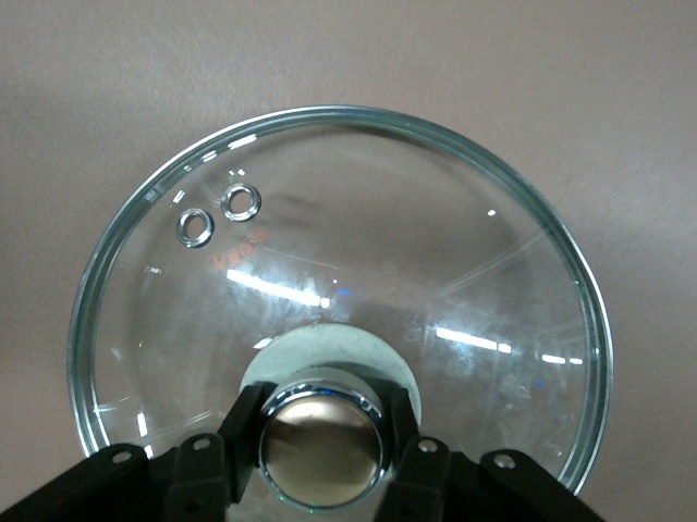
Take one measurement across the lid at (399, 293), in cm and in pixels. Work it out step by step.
True size ≈ 21.8 cm
Opposite edges: (87, 269), (604, 309)
Apparent size = √((604 − 87)² + (309 − 269)²) = 519 px
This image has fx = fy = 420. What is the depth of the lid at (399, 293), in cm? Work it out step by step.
Distance = focal length × true size ÷ apparent size = 420 × 21.8 ÷ 519 = 17.6 cm
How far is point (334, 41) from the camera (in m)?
0.19
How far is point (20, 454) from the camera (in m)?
0.24
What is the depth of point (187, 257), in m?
0.20
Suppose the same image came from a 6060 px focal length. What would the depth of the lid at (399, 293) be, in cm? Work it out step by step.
Distance = focal length × true size ÷ apparent size = 6060 × 21.8 ÷ 519 = 254.5 cm
